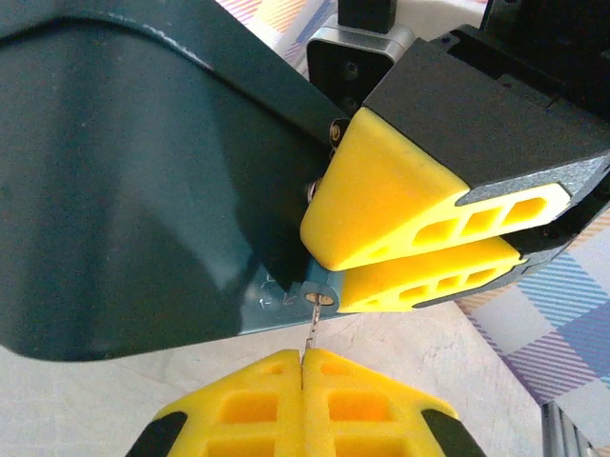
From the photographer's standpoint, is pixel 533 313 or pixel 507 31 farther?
pixel 533 313

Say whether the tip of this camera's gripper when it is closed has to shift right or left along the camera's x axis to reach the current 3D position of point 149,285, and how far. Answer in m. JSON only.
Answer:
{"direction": "left", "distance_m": 0.029}

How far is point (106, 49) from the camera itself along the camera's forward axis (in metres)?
0.061

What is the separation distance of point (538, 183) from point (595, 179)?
22 millimetres

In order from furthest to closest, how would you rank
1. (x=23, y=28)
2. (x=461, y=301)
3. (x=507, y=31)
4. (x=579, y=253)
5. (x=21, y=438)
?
(x=461, y=301), (x=579, y=253), (x=21, y=438), (x=507, y=31), (x=23, y=28)

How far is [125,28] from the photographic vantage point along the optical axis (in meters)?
0.062

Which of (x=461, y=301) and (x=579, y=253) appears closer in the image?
(x=579, y=253)

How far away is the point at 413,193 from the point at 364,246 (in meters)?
0.017

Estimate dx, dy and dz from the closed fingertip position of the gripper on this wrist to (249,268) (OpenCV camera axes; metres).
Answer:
(-0.013, -0.026, 0.001)

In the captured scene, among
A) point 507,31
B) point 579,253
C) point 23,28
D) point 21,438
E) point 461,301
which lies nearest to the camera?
point 23,28

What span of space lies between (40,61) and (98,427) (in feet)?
0.546

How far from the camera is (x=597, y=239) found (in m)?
0.546

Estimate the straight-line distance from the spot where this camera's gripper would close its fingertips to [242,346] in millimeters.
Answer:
171

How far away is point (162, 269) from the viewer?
0.235ft

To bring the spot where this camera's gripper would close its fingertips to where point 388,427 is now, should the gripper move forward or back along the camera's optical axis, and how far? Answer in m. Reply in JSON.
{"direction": "back", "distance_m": 0.034}

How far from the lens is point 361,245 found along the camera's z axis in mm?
90

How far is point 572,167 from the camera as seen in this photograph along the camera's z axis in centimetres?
8.1

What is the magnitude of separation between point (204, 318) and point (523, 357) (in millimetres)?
681

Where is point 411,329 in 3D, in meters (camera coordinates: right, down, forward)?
(0.129, 0.116, 0.431)

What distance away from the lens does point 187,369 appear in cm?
21.6

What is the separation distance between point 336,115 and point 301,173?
27 millimetres

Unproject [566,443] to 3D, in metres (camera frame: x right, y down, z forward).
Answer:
(0.371, 0.297, 0.515)

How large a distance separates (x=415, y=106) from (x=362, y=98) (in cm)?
8.1

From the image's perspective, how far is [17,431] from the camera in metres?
0.150

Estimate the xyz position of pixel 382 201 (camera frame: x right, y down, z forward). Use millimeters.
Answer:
(19, -7, 87)

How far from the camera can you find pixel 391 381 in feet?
0.241
